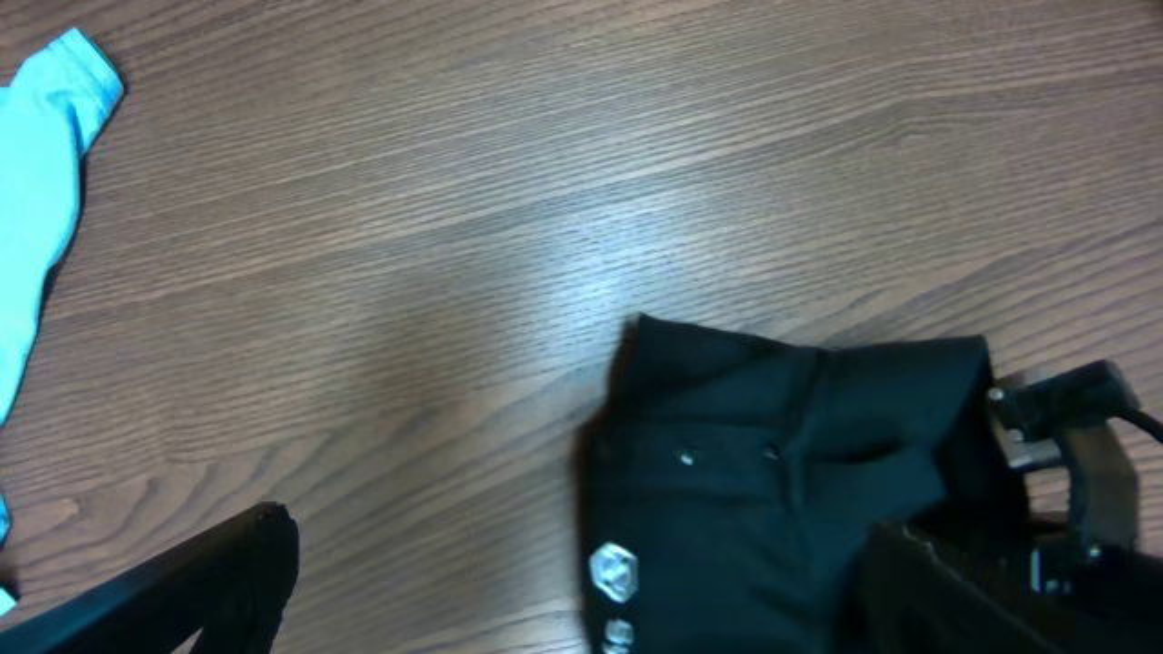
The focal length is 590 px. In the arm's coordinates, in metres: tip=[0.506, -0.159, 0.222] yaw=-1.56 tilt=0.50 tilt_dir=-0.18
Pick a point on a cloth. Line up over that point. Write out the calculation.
Cloth: at (769, 444)
Where the gripper would land: (537, 403)
Error right in the image ≈ 0.114 m
Error up in the image ≈ -0.016 m
Image right, in the arm's axes = (cos(yaw), sin(yaw)) = (cos(-1.56), sin(-1.56)) = (0.011, -1.000)
Image up, in the arm's axes = (-sin(yaw), cos(yaw)) = (1.000, 0.011)
Move = error right × image right + error up × image up = 0.114 × (0.011, -1.000) + (-0.016) × (1.000, 0.011) = (-0.015, -0.114) m
Target = tip + move = (0.506, -0.159) + (-0.015, -0.114) = (0.491, -0.273) m
Distance to move = √((-0.015)² + (-0.114)²) = 0.115 m
Lined up before the move (within 0.02 m)? 0.115 ≥ 0.02, so no
